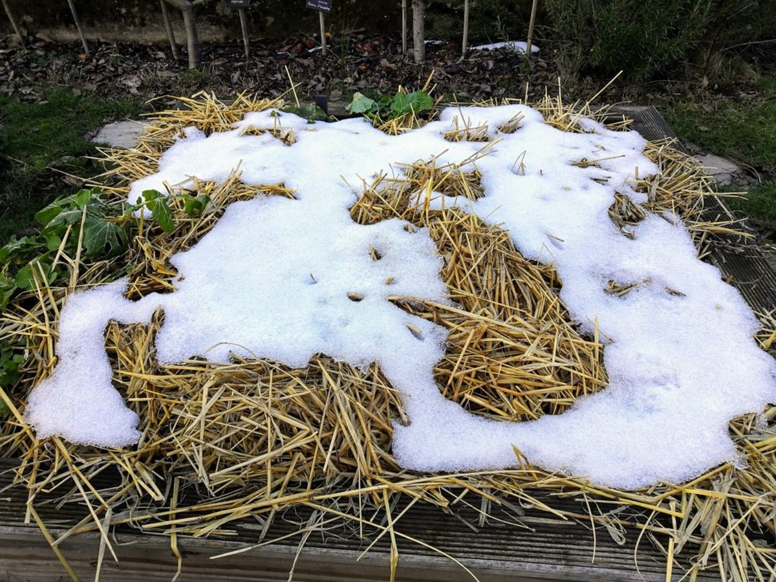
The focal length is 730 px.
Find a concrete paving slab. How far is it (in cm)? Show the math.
Position in the image: (119, 133)
Endpoints: (88, 138), (143, 130)
Size in pixels = √((143 - 88)² + (138 - 130)²) = 56 px
Actual size ≈ 22.9 cm
Distance = focal length × actual size / size in pixels = 730 × 22.9 / 56 = 298.5 cm
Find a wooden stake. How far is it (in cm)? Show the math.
Position in the image: (244, 31)
Endpoints: (241, 8), (247, 57)
Size in pixels = √((247 - 241)² + (57 - 8)²) = 49 px
Actual size ≈ 24.5 cm
Distance = focal length × actual size / size in pixels = 730 × 24.5 / 49 = 365.0 cm
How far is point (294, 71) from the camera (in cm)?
364.6
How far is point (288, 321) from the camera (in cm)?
167.0
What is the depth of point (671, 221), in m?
1.957
